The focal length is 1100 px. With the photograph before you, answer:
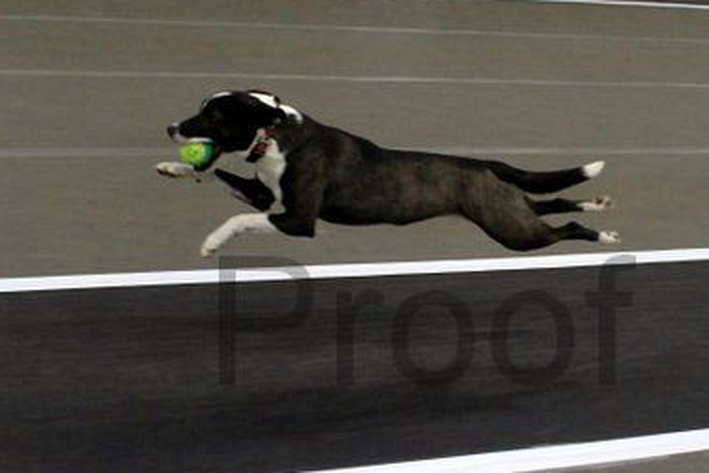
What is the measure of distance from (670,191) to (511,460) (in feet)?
7.80

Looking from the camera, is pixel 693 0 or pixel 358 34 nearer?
pixel 358 34

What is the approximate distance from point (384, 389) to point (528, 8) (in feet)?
19.4

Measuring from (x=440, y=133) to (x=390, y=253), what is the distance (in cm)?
144

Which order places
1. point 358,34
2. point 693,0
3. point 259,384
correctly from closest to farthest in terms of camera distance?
point 259,384 → point 358,34 → point 693,0

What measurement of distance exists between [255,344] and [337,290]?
1.48 feet

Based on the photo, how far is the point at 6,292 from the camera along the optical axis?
3.38 meters

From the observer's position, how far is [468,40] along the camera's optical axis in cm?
712

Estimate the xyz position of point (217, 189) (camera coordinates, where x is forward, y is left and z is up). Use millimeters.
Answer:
(4442, 546, 188)

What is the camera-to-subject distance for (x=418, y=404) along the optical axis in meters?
2.93

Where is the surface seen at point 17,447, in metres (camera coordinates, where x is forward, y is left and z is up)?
(2.61, 0.78, -0.49)

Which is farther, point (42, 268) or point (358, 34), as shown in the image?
point (358, 34)

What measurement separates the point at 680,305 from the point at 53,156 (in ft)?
8.46

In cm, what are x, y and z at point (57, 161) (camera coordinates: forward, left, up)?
(454, 121, 31)

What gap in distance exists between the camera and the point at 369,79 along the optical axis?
232 inches

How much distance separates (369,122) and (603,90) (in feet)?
5.67

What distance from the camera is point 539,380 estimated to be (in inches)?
122

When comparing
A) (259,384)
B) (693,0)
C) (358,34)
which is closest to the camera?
(259,384)

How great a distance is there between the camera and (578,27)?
7895 mm

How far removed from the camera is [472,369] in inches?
123

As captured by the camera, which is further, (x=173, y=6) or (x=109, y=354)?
(x=173, y=6)

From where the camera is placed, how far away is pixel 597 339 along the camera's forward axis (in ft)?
11.1

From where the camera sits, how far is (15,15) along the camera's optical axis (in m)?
6.66
